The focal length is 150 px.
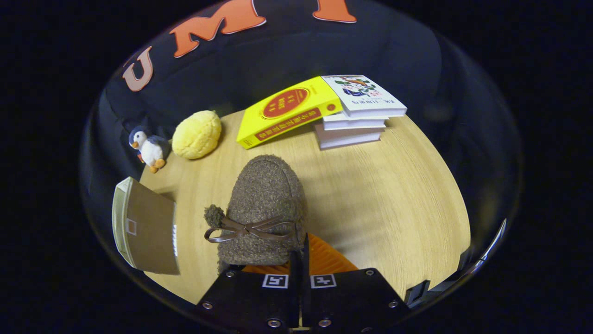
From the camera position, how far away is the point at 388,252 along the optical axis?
0.194m

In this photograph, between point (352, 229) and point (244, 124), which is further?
point (244, 124)

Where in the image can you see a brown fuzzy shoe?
(264, 208)

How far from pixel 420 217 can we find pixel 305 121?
0.339m

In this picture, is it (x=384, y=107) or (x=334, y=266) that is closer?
(x=334, y=266)

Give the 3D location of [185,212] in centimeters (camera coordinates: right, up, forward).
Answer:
(-31.5, -12.3, 31.2)

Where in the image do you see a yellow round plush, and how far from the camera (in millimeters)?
(197, 134), 336 millimeters

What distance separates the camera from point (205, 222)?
0.958ft

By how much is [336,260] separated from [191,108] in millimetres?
800

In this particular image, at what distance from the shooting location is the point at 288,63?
0.393 m

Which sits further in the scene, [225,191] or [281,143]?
[281,143]

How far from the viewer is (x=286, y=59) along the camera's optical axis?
37.5 cm

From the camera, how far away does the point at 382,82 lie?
43.8cm

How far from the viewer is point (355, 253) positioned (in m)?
0.209

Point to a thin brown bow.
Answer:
(248, 228)

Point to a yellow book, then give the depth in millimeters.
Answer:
(287, 116), 317 millimeters

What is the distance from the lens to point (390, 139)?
0.323 metres

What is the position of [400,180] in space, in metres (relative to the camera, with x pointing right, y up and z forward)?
(0.204, -0.016, 0.262)

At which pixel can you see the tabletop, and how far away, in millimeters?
[394,195], 250 millimeters

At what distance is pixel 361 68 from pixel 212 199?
68.2 cm

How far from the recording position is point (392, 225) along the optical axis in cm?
22.0

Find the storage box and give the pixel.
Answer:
(146,228)

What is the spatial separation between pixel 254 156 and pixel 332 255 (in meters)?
0.336
